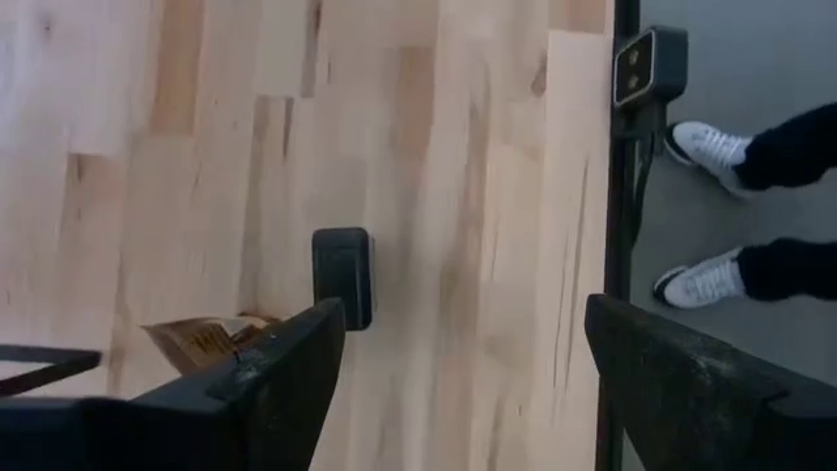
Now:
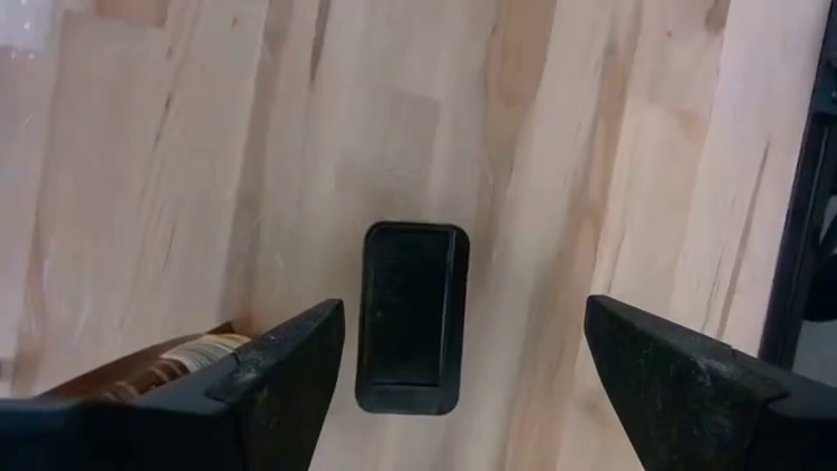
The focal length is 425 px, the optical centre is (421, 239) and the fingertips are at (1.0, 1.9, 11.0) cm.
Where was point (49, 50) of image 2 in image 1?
[124, 156]
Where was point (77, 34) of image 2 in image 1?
[141, 145]
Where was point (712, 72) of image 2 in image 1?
[541, 121]
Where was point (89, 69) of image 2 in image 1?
[148, 165]
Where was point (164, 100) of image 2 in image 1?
[193, 179]
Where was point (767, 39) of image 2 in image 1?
[574, 97]
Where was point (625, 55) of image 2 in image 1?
[483, 116]
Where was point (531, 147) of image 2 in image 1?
[428, 182]
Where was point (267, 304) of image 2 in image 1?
[267, 298]
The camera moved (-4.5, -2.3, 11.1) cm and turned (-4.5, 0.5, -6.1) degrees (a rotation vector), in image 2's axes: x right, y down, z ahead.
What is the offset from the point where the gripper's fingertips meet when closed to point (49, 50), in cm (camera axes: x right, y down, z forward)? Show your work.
Match in image 1: (124, 156)
Lens distortion: small
Corrected for the turn = (124, 156) rotated by (4.5, -0.5, 6.1) degrees = (125, 88)
Parallax in x = 125 − 49 = 76 px
Pixels from centre = 125 − 421 = -296 px
Depth = (focal length × move right − pixels from centre × move ahead) ÷ parallax = (425 × (-4.5) − (-296) × 11.1) ÷ 76 = (-1912.5 − (-3285.6)) ÷ 76 = 1373.1 ÷ 76 = 18.1 cm
Right of the camera ≈ -16.1 cm
Down from the camera ≈ -8.2 cm
From the fingertips = (right, down, depth) − fingertips = (-16.1, -8.2, 18.1) − (1.0, 1.9, 11.0) = (-17.1, -10.1, 7.1) cm
Between the fingers? no
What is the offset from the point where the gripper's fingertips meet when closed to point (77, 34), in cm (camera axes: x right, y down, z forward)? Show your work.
Match in image 1: (141, 145)
Lens distortion: small
Corrected for the turn = (141, 145) rotated by (4.5, -0.5, 6.1) degrees = (143, 78)
Parallax in x = 143 − 77 = 66 px
Pixels from centre = 143 − 421 = -278 px
Depth = (focal length × move right − pixels from centre × move ahead) ÷ parallax = (425 × (-4.5) − (-278) × 11.1) ÷ 66 = (-1912.5 − (-3085.8)) ÷ 66 = 1173.3 ÷ 66 = 17.8 cm
Right of the camera ≈ -14.6 cm
Down from the camera ≈ -8.7 cm
From the fingertips = (right, down, depth) − fingertips = (-14.6, -8.7, 17.8) − (1.0, 1.9, 11.0) = (-15.6, -10.6, 6.8) cm
Between the fingers? no
